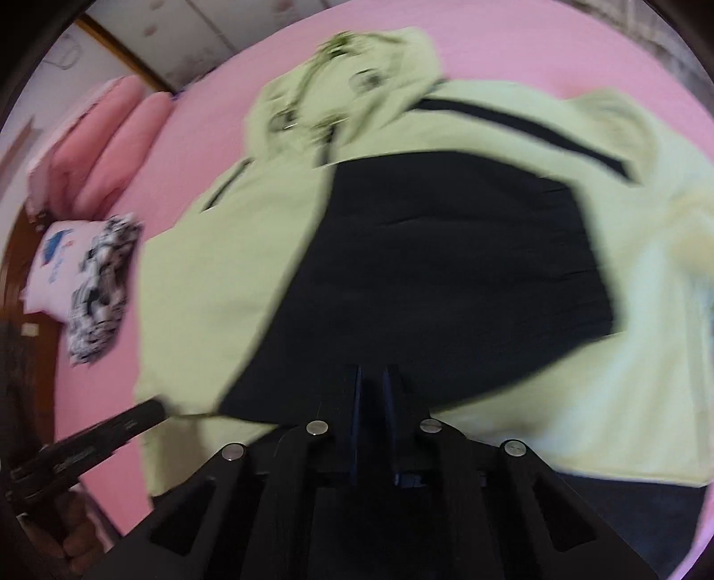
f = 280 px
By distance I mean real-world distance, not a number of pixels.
The Euclidean distance from pixel (515, 224) to pixel (445, 436) measures 0.138m.
Of the two, pixel (445, 436) and pixel (144, 267), the one nearest the camera is pixel (445, 436).
In this image, the depth of pixel (558, 142) is roughly 0.146m.
In the real scene, pixel (144, 267) and pixel (163, 227) are separated by 0.108m, point to point.
The camera is separated from pixel (163, 227) by 0.377m.
